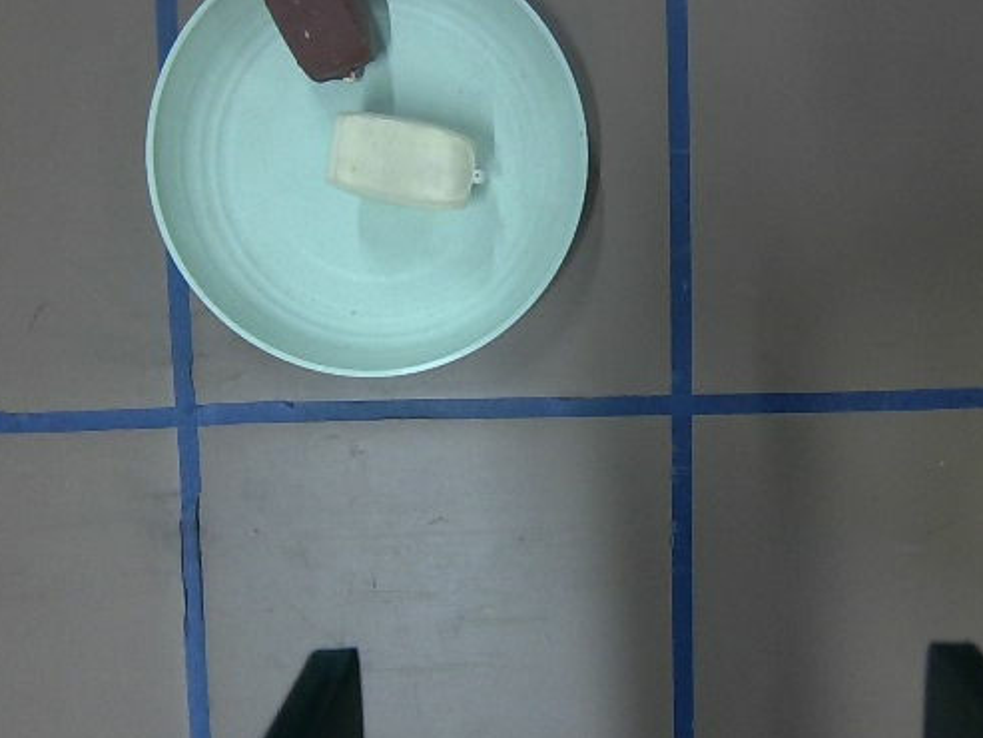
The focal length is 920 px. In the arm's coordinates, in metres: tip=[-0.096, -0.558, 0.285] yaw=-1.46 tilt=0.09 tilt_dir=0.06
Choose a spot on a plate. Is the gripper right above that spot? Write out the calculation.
Plate: pixel (345, 284)
Going straight down, the gripper lands at: (594, 442)
Error right in the picture ≈ -0.118 m
Error up in the picture ≈ 0.080 m
Picture right, in the arm's axes = (cos(yaw), sin(yaw)) = (cos(-1.46), sin(-1.46)) = (0.111, -0.994)
Picture up, in the arm's axes = (-sin(yaw), cos(yaw)) = (0.994, 0.111)
Move = error right × picture right + error up × picture up = -0.118 × (0.111, -0.994) + 0.080 × (0.994, 0.111) = (0.066, 0.126) m
New position = tip + move = (-0.096, -0.558) + (0.066, 0.126) = (-0.030, -0.432) m
Distance to move = √(0.066² + 0.126²) = 0.142 m
Lined up (within 0.02 m)? 0.142 ≥ 0.02, so no
